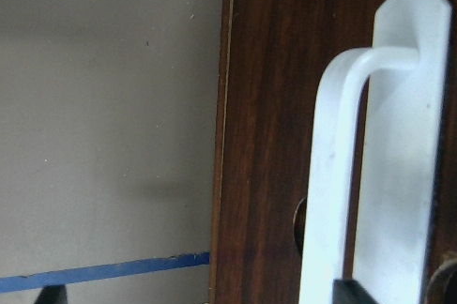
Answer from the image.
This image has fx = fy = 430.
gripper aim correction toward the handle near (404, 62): 7 cm right / 8 cm up
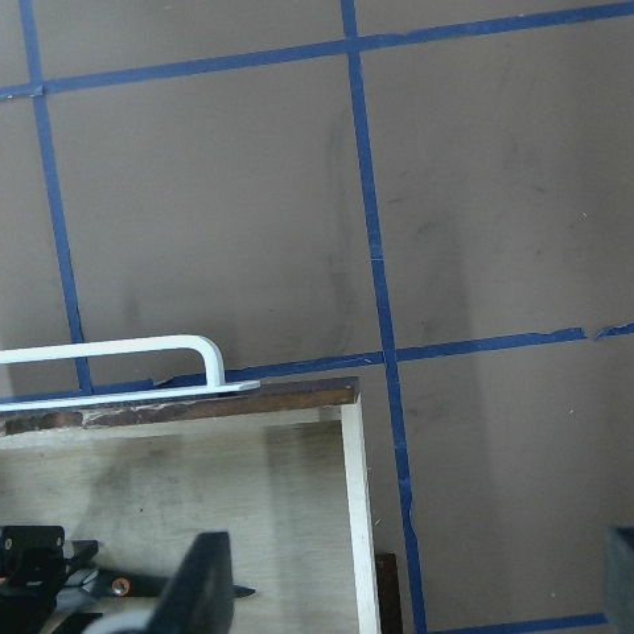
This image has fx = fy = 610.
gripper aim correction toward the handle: 12 cm left / 3 cm up
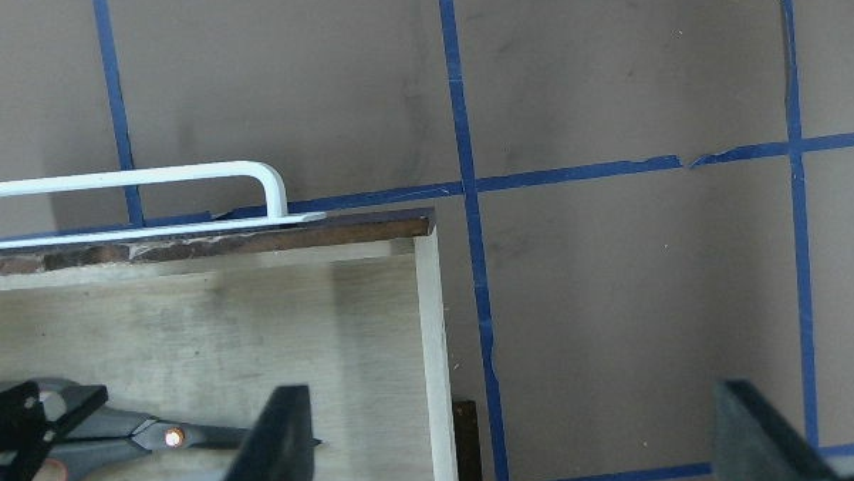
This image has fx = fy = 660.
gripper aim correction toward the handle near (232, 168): 13 cm left / 3 cm up
